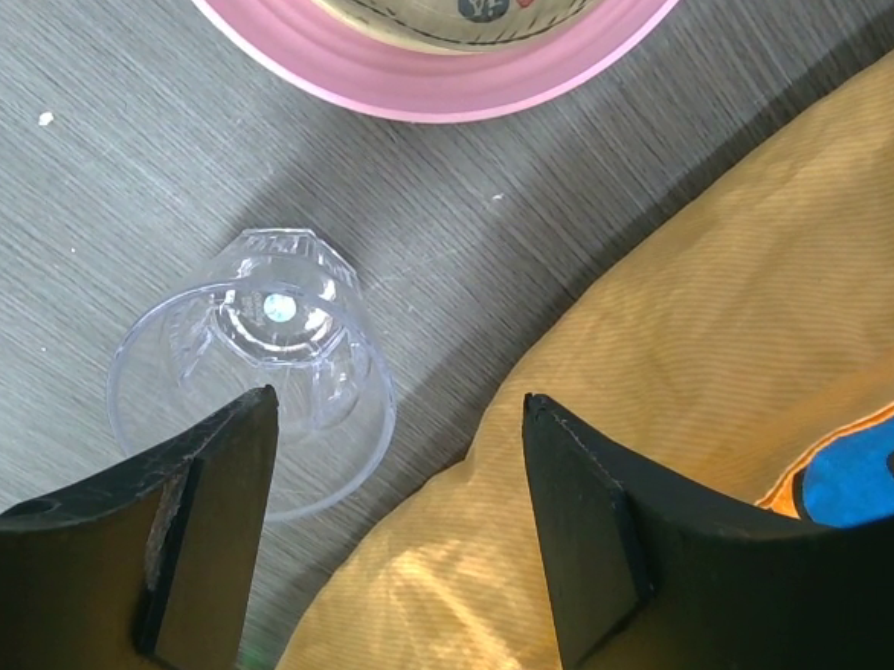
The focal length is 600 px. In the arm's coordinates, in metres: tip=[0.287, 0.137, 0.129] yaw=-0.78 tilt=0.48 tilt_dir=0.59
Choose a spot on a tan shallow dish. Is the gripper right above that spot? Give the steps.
Tan shallow dish: at (423, 8)
Spot straight below the gripper: (375, 269)
Error right in the picture ≈ 0.015 m
Error up in the picture ≈ 0.097 m
Picture right, in the arm's axes = (cos(yaw), sin(yaw)) = (cos(-0.78), sin(-0.78)) = (0.711, -0.703)
Picture up, in the arm's axes = (-sin(yaw), cos(yaw)) = (0.703, 0.711)
Move = error right · picture right + error up · picture up = 0.015 · (0.711, -0.703) + 0.097 · (0.703, 0.711) = (0.079, 0.058) m
Target = tip + move = (0.287, 0.137) + (0.079, 0.058) = (0.366, 0.195) m
Length of the move = √(0.079² + 0.058²) = 0.098 m
Lined up (within 0.02 m)? 0.098 ≥ 0.02, so no
